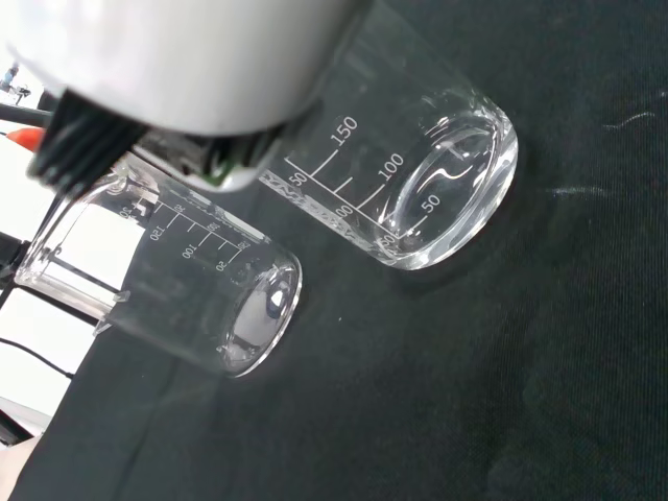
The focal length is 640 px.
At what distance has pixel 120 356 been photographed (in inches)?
17.58

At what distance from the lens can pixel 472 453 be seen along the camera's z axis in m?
0.149

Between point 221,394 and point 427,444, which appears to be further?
point 221,394

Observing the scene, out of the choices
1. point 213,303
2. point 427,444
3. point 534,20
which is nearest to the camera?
point 427,444

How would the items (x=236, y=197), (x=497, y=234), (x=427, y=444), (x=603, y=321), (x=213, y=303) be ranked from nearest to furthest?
(x=603, y=321), (x=427, y=444), (x=497, y=234), (x=213, y=303), (x=236, y=197)

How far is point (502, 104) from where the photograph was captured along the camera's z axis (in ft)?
0.711

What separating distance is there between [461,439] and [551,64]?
0.123m

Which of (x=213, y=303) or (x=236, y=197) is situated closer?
(x=213, y=303)

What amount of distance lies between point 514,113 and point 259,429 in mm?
143

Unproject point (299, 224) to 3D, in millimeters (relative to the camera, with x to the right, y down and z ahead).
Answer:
(-18, -13, 308)

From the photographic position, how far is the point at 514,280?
0.551 feet

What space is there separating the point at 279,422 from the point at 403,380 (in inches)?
2.54

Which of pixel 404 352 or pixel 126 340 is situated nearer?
pixel 404 352

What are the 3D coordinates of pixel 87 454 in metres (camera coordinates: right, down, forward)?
(-0.151, 0.123, 0.390)

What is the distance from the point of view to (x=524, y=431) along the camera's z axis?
0.141 meters

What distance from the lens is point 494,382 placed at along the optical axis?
0.155 meters

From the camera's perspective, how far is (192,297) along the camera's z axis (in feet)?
0.865

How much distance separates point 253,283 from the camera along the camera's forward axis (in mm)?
288

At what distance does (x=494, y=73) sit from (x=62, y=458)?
36.9 cm

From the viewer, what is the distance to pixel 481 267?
7.13 inches

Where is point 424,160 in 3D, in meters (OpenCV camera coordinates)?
(0.025, -0.026, 0.179)

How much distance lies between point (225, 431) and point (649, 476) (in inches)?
6.98

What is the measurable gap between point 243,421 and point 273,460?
0.119 feet
